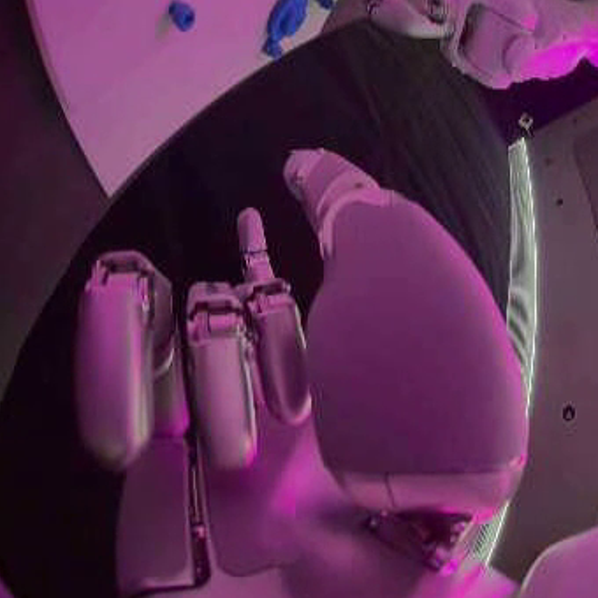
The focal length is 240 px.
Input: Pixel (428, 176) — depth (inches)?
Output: 42.1 in
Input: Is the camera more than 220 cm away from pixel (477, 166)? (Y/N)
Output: N
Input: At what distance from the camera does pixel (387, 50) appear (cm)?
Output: 97.7 cm
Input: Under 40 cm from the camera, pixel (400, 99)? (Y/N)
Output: N
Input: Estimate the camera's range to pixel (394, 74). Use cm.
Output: 99.1 cm
